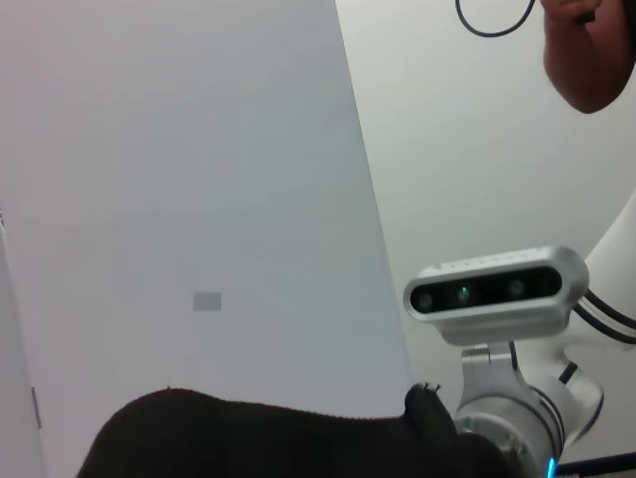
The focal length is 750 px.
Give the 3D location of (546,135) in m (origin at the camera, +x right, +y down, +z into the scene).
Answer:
(0.523, -0.238, 1.740)

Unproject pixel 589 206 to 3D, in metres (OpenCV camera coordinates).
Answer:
(0.619, -0.075, 1.737)

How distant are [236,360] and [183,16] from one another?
376mm

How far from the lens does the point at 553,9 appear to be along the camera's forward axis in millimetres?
796

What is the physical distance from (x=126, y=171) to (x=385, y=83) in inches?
40.99

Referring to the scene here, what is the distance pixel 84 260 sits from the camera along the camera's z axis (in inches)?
31.64

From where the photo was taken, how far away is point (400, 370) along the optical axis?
2.693ft

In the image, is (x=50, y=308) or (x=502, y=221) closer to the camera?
(x=50, y=308)

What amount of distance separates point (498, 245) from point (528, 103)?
0.34 meters

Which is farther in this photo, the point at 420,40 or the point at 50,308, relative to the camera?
the point at 420,40

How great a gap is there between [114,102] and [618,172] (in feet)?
4.25

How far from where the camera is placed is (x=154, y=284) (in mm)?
807

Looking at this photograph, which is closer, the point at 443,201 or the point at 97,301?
the point at 97,301

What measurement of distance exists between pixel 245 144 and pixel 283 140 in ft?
0.14

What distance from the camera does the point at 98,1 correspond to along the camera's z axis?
2.654ft

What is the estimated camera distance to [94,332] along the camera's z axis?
2.633ft

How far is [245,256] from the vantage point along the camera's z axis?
811 millimetres

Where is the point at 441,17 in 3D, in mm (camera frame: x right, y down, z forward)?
(282, -508, 1731)

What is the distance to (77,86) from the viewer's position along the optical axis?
0.81 metres

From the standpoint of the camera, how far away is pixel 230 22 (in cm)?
81.4

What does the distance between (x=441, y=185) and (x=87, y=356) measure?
1.11m
